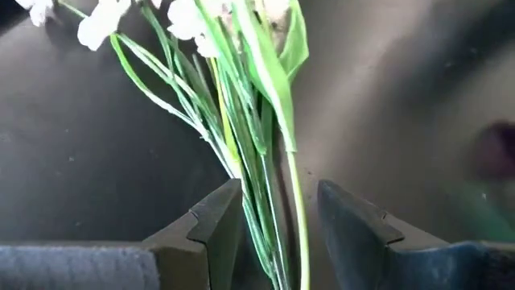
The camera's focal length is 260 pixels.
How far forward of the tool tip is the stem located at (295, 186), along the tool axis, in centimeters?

3.2 cm from the fingertips.

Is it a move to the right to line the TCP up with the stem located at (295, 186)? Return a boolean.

True

